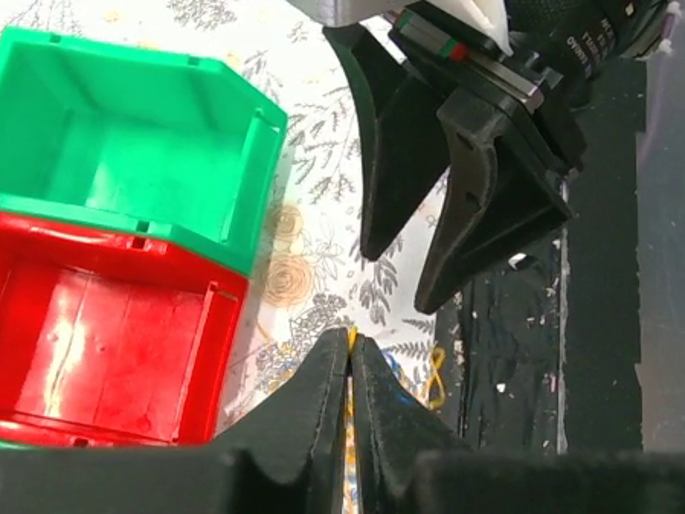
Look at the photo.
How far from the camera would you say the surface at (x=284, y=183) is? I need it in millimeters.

about 438 millimeters

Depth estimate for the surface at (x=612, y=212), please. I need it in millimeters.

about 434 millimeters

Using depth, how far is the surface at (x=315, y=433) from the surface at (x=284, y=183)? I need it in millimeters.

about 365 millimeters

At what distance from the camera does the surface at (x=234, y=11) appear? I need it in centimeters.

about 48.1 centimeters

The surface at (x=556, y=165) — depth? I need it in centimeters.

about 23.4 centimeters

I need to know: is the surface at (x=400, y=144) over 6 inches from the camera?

yes

